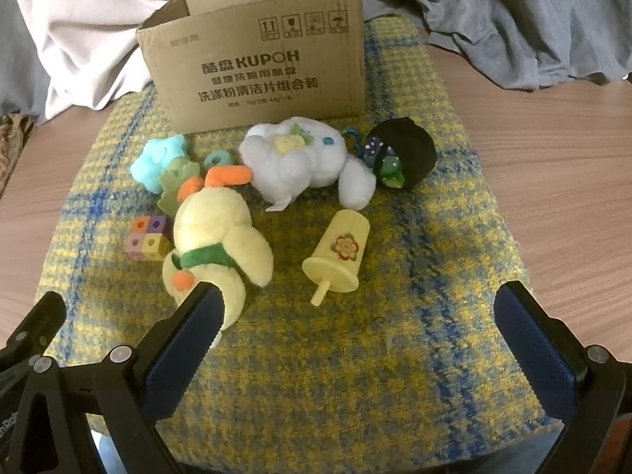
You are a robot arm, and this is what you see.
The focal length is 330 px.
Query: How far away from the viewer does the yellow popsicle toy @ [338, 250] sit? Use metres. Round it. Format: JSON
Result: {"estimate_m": 0.23}
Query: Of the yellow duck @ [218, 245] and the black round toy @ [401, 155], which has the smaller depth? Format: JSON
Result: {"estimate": "yellow duck"}
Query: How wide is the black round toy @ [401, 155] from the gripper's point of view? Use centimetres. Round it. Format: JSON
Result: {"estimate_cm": 6}
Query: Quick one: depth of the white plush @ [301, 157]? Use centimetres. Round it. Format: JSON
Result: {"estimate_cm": 26}
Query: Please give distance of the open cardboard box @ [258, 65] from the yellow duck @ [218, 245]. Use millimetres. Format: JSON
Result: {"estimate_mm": 184}
